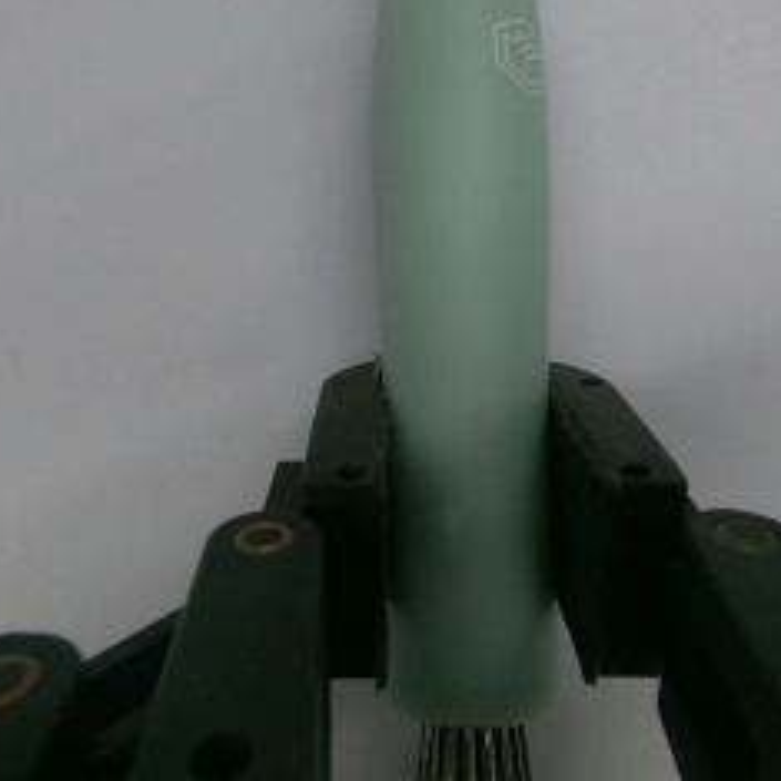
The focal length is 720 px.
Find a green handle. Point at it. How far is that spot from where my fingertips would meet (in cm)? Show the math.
Where the fingertips would meet: pixel (447, 430), depth ≈ 11.4 cm
Green handle: pixel (460, 98), depth ≈ 8.2 cm
Ahead = object depth - fingertip depth = 8.2 - 11.4 = -3.2 cm
Right of the fingertips ≈ -0.1 cm
Down from the fingertips ≈ -4.0 cm
Distance = sqrt(ahead^2 + right^2 + down^2) = sqrt((-3.2)^2 + (-0.1)^2 + (-4.0)^2) = 5.1 cm
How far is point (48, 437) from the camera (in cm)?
11.1
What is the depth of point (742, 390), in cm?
11.5
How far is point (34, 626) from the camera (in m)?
0.109
